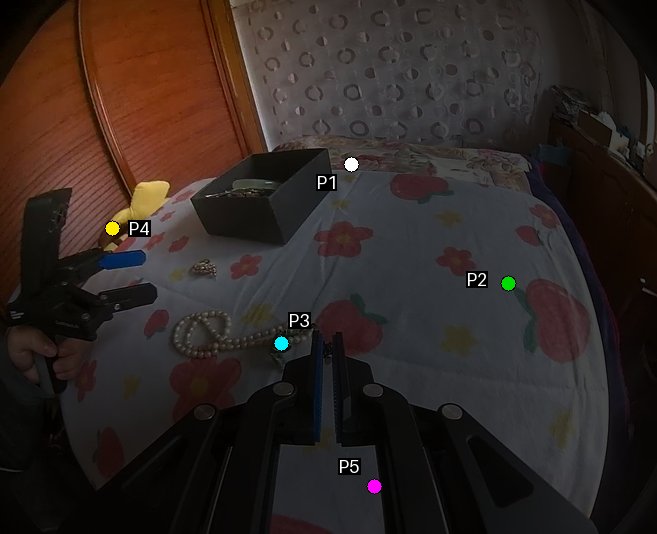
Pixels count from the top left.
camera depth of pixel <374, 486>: 9.7 centimetres
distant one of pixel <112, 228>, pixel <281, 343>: Pixel <112, 228>
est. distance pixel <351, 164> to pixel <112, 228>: 96.5 centimetres
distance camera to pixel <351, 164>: 104.5 centimetres
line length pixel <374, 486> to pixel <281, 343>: 10.9 centimetres
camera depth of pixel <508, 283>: 16.8 centimetres
